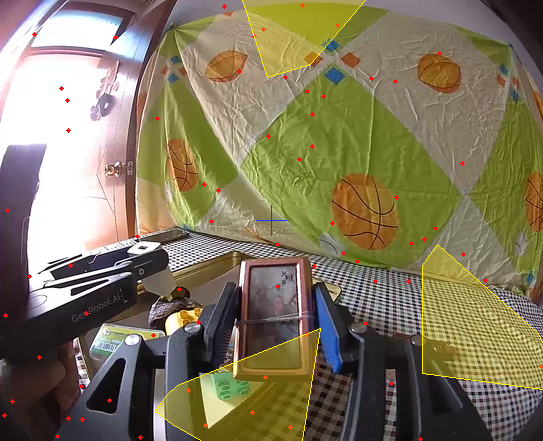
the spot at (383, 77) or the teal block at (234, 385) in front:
The teal block at (234, 385).
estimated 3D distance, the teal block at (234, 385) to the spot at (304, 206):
38.7 centimeters.
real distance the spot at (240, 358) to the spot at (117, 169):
86.2 centimeters.
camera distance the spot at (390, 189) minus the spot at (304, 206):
-8.4 centimeters.
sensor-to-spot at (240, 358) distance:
9.2 centimeters.
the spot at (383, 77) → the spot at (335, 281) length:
46.1 centimeters.
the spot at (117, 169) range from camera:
62.5 centimeters.
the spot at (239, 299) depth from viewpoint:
11.3 centimeters.
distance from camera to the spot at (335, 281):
38.5 centimeters.
